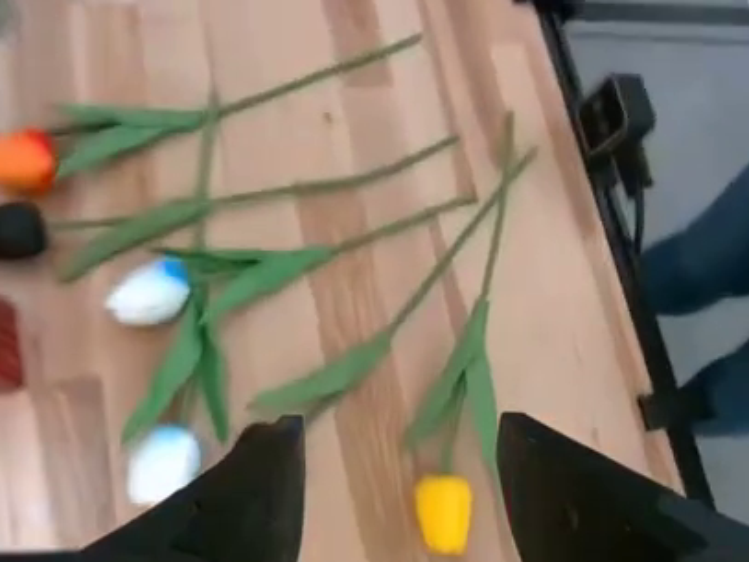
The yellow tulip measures 32 mm across.
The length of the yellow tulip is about 45 mm.
